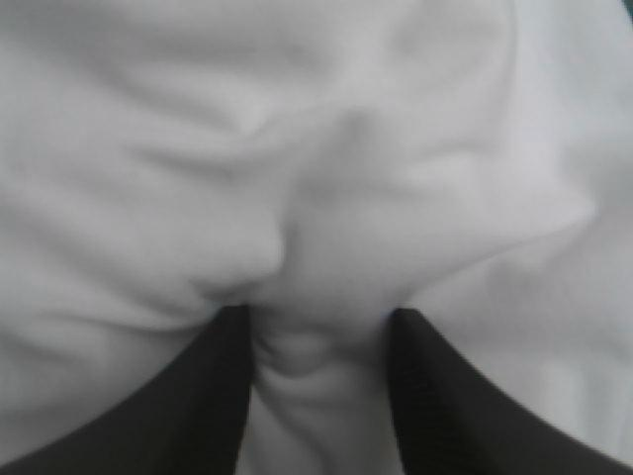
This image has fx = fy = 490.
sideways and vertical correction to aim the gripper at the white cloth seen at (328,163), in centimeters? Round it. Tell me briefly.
0cm right and 4cm up in the tool frame.
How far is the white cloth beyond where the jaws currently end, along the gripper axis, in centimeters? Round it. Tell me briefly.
1cm from the fingertips.
